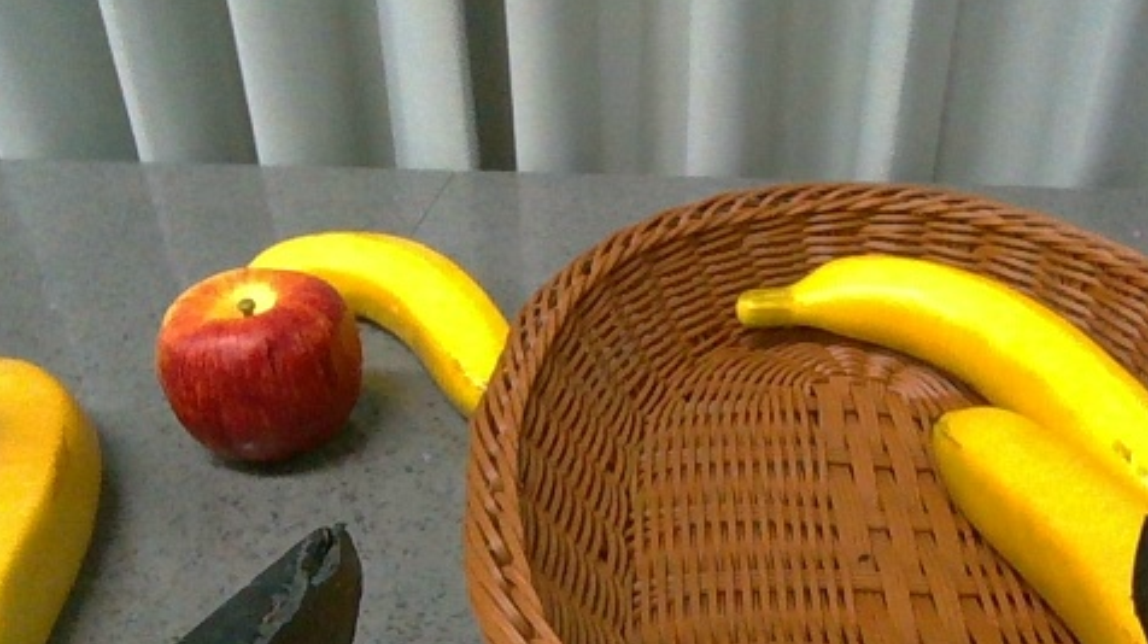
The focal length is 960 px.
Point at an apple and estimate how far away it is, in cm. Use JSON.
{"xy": [256, 343], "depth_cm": 34.3}
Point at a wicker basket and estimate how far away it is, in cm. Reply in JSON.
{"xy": [748, 625], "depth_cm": 28.7}
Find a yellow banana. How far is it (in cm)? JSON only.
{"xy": [985, 331], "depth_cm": 36.8}
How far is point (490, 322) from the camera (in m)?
0.393
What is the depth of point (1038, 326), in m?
0.359
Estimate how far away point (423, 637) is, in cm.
29.3
